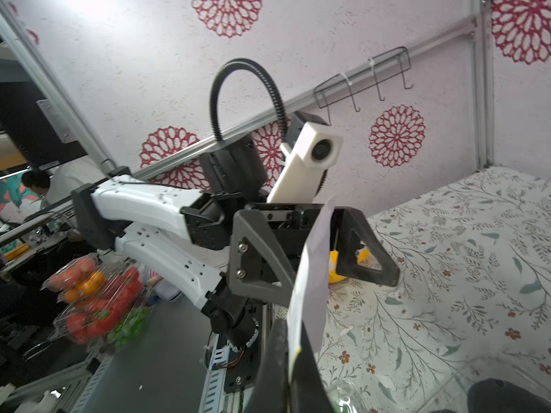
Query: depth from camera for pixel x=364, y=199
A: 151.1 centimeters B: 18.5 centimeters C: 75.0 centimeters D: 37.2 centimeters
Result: C
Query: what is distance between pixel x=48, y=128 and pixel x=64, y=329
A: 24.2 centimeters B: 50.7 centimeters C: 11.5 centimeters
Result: B
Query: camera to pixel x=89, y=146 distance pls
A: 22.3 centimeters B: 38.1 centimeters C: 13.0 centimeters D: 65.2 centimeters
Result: D
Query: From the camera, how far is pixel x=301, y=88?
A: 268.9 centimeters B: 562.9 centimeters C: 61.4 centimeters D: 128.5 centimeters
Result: C
